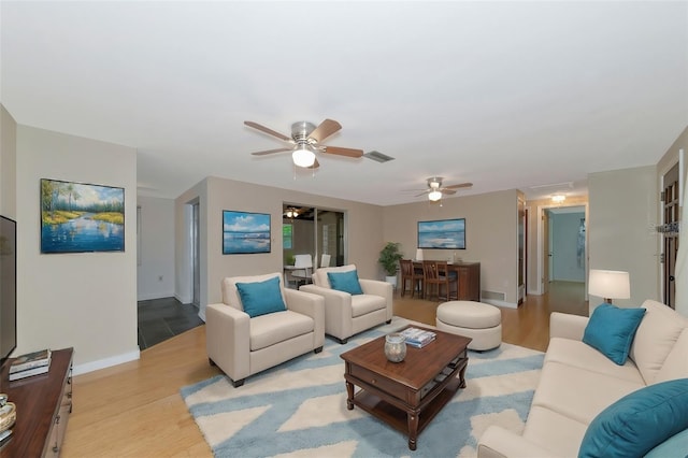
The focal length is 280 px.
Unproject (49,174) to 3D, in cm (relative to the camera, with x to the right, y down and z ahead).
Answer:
(-267, -49, 254)

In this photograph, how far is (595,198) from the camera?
4000 mm

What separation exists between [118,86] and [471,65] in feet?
7.14

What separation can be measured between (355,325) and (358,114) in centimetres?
249

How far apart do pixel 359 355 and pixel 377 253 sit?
5.26 meters

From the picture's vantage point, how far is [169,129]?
2494 mm

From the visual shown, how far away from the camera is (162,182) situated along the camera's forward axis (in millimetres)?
4578

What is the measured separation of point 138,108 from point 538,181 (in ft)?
17.3

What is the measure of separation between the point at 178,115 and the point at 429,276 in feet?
16.7

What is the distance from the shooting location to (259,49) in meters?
1.45

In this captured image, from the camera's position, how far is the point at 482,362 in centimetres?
281

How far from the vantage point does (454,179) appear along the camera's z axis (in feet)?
14.5

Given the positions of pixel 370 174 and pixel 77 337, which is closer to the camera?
pixel 77 337

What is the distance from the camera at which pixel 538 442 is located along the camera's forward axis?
1.18 m

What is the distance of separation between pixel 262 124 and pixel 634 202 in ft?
15.8

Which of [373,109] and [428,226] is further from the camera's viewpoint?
[428,226]

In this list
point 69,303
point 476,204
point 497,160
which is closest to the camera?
point 69,303

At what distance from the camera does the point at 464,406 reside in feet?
6.86

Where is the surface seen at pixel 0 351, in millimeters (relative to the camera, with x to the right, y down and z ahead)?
(-2056, 731, 1670)

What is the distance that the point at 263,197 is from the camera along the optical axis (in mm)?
4922

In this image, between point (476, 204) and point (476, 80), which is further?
point (476, 204)

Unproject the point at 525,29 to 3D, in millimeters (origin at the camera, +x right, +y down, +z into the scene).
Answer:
(852, -938, 1312)

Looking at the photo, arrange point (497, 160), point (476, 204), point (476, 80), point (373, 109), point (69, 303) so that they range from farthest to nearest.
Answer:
point (476, 204) → point (497, 160) → point (69, 303) → point (373, 109) → point (476, 80)
